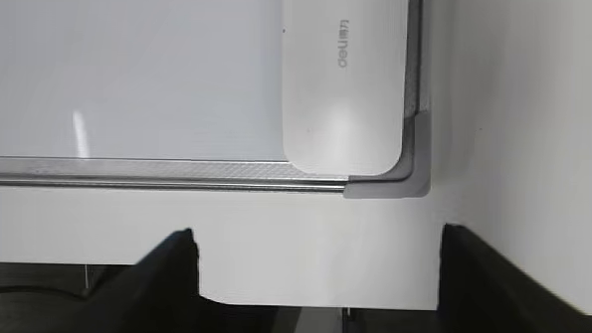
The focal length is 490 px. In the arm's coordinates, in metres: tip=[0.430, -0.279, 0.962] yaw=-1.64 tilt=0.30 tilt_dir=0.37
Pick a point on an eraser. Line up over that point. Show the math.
Eraser: pixel (343, 58)
Spot straight below the gripper: (344, 166)
Gap right in the picture ≈ -0.001 m
Gap up in the picture ≈ 0.056 m
Picture right, in the arm's axes = (cos(yaw), sin(yaw)) = (cos(-1.64), sin(-1.64)) = (-0.069, -0.998)
Picture up, in the arm's axes = (-sin(yaw), cos(yaw)) = (0.998, -0.069)
Move = gap right × picture right + gap up × picture up = -0.001 × (-0.069, -0.998) + 0.056 × (0.998, -0.069) = (0.056, -0.003) m
Target = tip + move = (0.430, -0.279) + (0.056, -0.003) = (0.486, -0.282) m
Distance to move = √(0.056² + (-0.003)²) = 0.056 m
Lined up before the move (within 0.02 m)? 0.056 ≥ 0.02, so no
